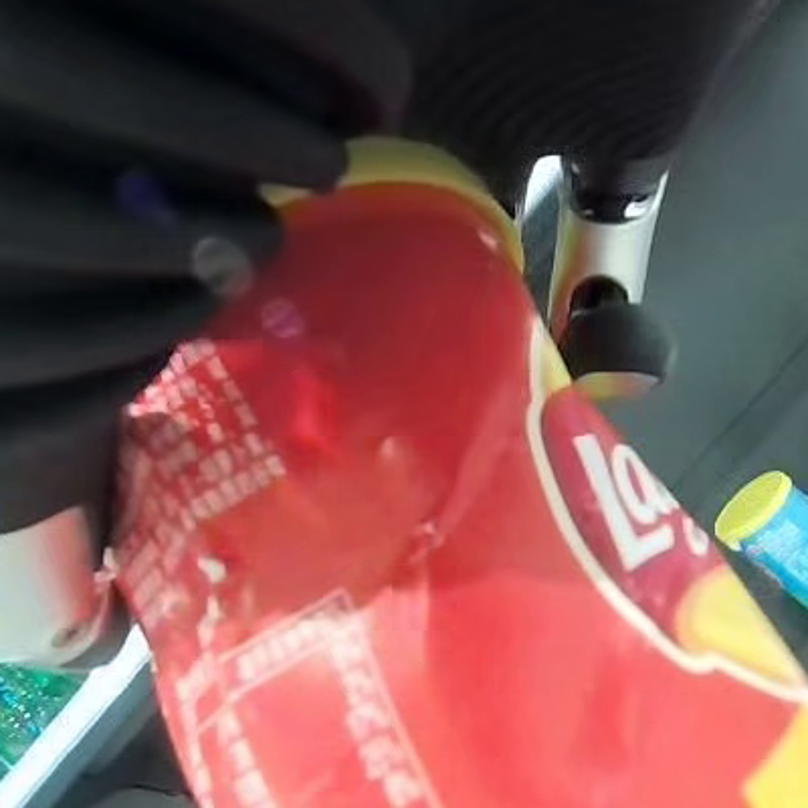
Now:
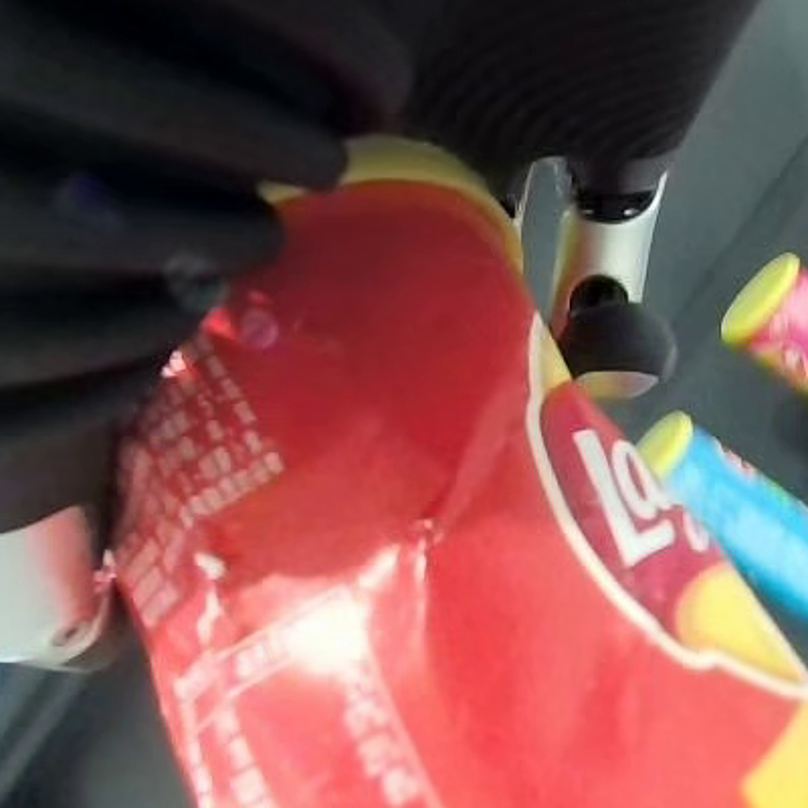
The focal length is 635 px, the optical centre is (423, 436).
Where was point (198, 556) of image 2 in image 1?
moved
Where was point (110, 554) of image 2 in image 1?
on the gripper
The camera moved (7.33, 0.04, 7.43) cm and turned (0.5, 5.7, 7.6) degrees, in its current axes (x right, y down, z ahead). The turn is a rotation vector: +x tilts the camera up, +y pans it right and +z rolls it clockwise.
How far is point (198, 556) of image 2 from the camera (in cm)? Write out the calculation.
In image 1: it moved, so can't triangulate
Depth ≈ 7.4 cm
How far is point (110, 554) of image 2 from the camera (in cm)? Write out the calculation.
In image 1: it moves with the camera, so can't triangulate
Depth ≈ 8.4 cm
